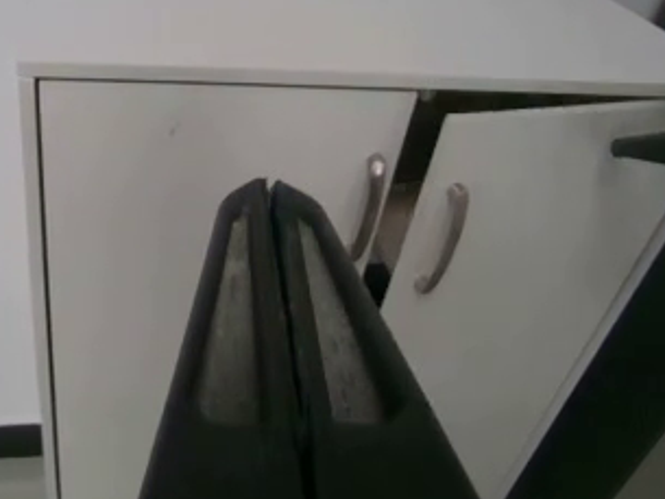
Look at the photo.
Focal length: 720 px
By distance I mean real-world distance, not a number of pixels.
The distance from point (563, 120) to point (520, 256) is 11.8 cm.
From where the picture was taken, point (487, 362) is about 65.6 cm away.
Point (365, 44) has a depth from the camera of 46.5 cm.
